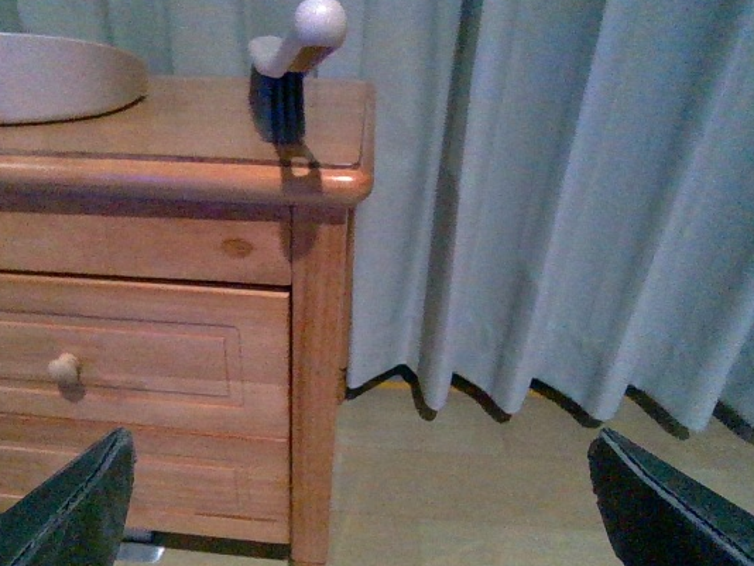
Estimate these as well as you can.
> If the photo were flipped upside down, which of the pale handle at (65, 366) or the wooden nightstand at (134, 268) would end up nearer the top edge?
The pale handle.
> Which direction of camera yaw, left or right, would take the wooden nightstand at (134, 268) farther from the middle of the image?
Right.
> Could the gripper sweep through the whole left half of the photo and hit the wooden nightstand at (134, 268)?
Yes.
